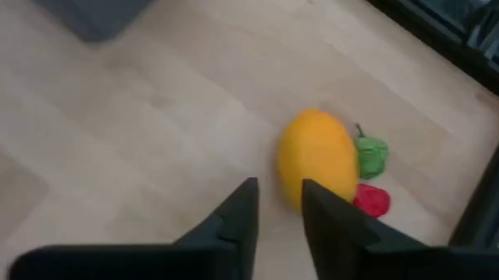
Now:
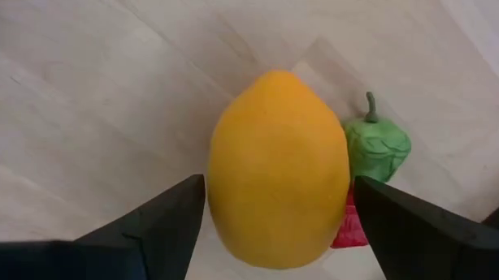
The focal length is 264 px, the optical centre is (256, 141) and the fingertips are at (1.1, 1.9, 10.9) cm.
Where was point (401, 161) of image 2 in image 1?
[384, 155]
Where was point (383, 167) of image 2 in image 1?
[374, 159]
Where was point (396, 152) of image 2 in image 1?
[379, 149]
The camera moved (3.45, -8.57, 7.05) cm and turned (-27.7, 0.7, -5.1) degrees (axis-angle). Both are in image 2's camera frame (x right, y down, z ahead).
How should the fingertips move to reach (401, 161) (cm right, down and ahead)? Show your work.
Same point in image 1: (384, 155)
Lens distortion: small
Without the rotation = (384, 155) rotated by (27.7, -0.7, 5.1) degrees = (395, 33)
Disparity in y = 33 − 161 = -128 px
Pixels from centre = 33 − 141 = -108 px
Depth = (focal length × move down − pixels from centre × move ahead) / disparity = (264 × (-8.57) − (-108) × 7.05) / (-128) = (-2262.48 − (-761.4)) / (-128) = -1501.08 / (-128) = 11.7 cm
Right of the camera = (x − centre x) × depth / focal length = (401 − 256) × 11.7 / 264 = 6.4 cm
Down from the camera = (y − centre y) × depth / focal length = (161 − 141) × 11.7 / 264 = 0.9 cm
Offset = (right, down, depth) − fingertips = (6.4, 0.9, 11.7) − (1.1, 1.9, 10.9) = (5.3, -1.0, 0.8) cm
Is that point where the fingertips would close? no
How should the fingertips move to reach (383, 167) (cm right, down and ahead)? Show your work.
Same point in image 1: (374, 159)
Lens distortion: small
Without the rotation = (374, 159) rotated by (27.7, -0.7, 5.1) degrees = (383, 37)
Disparity in y = 37 − 167 = -130 px
Pixels from centre = 37 − 141 = -104 px
Depth = (focal length × move down − pixels from centre × move ahead) / disparity = (264 × (-8.57) − (-104) × 7.05) / (-130) = (-2262.48 − (-733.2)) / (-130) = -1529.28 / (-130) = 11.8 cm
Right of the camera = (x − centre x) × depth / focal length = (383 − 256) × 11.8 / 264 = 5.7 cm
Down from the camera = (y − centre y) × depth / focal length = (167 − 141) × 11.8 / 264 = 1.2 cm
Offset = (right, down, depth) − fingertips = (5.7, 1.2, 11.8) − (1.1, 1.9, 10.9) = (4.6, -0.7, 0.9) cm
Is that point where the fingertips would close? maybe
